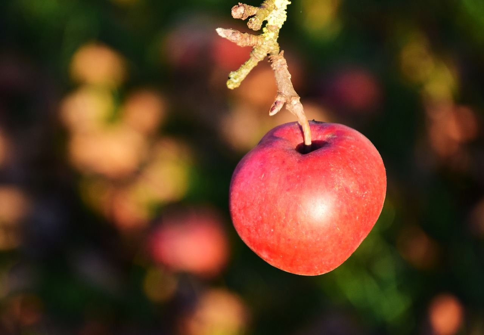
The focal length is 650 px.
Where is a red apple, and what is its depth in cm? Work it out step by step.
Position in the image: (307, 196)
Edges: (244, 240), (374, 148)
Size in the image = √((374 − 244)² + (240 − 148)²) = 159 px
Actual size ≈ 6.5 cm
Distance = focal length × actual size / size in the image = 650 × 6.5 / 159 = 26.6 cm
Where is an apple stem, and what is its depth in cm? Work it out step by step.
Position in the image: (288, 96)
Edges: (273, 55), (309, 151)
Size in the image = √((309 − 273)² + (151 − 55)²) = 103 px
Actual size ≈ 3.8 cm
Distance = focal length × actual size / size in the image = 650 × 3.8 / 103 = 24.0 cm
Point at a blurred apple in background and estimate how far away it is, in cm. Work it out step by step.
Position in the image: (190, 242)
Edges: (152, 233), (228, 250)
Size in the image = √((228 − 152)² + (250 − 233)²) = 78 px
Actual size ≈ 7.9 cm
Distance = focal length × actual size / size in the image = 650 × 7.9 / 78 = 65.8 cm
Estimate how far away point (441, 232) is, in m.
0.679
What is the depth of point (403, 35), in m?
0.740
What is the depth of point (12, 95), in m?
0.804
